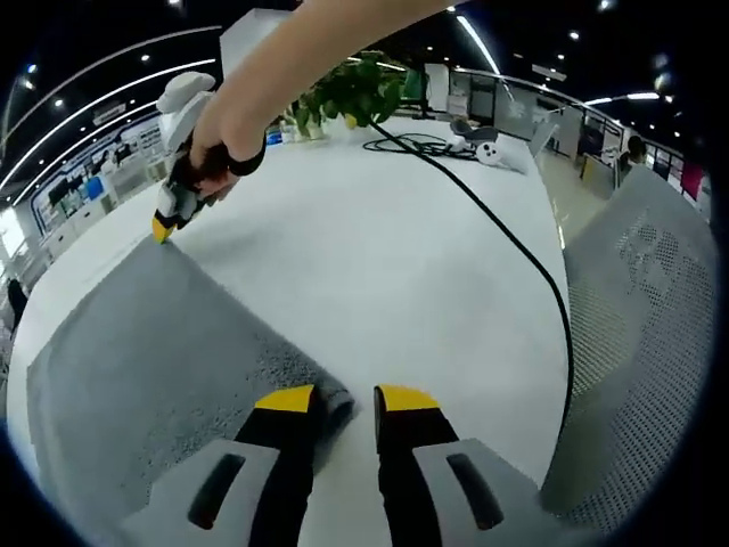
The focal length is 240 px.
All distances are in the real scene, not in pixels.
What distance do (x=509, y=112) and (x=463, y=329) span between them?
639.8 centimetres

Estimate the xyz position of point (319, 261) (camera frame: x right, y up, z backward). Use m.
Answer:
(-0.033, 0.013, -0.214)

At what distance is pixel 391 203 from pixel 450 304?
6.85 inches

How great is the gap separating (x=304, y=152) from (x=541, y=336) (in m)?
0.64

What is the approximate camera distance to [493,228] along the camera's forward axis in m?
0.25

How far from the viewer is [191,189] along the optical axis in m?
0.19

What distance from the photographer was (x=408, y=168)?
0.42 m

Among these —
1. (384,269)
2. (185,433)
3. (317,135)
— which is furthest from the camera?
(317,135)

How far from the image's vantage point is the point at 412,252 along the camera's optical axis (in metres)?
0.22

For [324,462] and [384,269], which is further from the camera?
[384,269]

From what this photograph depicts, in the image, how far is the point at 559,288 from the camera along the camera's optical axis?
0.564 feet

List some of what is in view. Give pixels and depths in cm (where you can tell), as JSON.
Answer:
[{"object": "black cable", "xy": [535, 261]}, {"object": "grey towel", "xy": [160, 365], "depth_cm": 12.4}, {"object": "white table", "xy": [387, 261], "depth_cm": 21.0}, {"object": "potted plant", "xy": [353, 88], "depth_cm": 49.5}]

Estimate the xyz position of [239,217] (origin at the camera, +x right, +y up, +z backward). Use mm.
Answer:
(-160, 81, -297)

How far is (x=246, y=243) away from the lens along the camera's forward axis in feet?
0.80

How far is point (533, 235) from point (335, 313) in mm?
262

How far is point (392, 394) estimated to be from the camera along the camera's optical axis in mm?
97

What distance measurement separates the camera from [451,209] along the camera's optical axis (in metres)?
0.28

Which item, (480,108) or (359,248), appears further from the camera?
(480,108)
